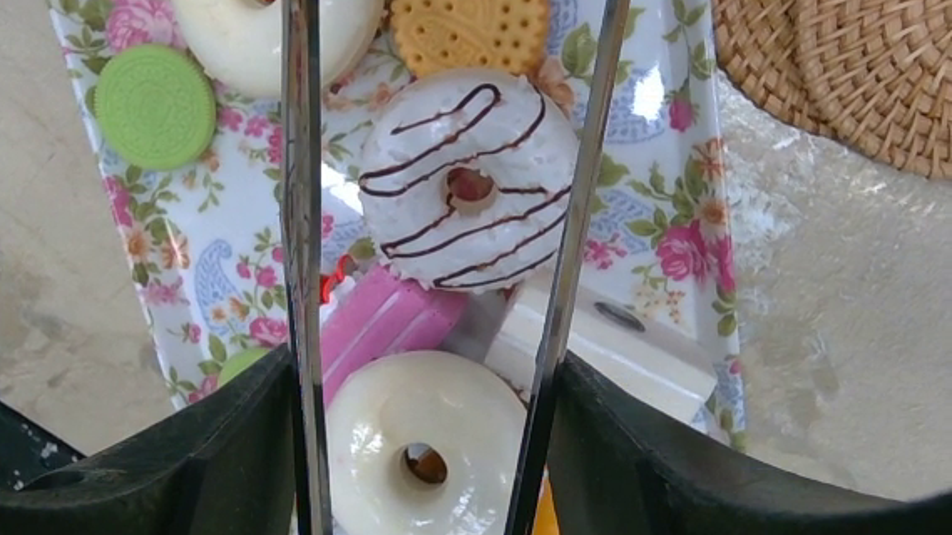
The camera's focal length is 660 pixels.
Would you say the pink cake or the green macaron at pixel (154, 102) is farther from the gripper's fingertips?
the green macaron
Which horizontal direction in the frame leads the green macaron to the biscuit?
right
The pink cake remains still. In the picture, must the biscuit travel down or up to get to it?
down
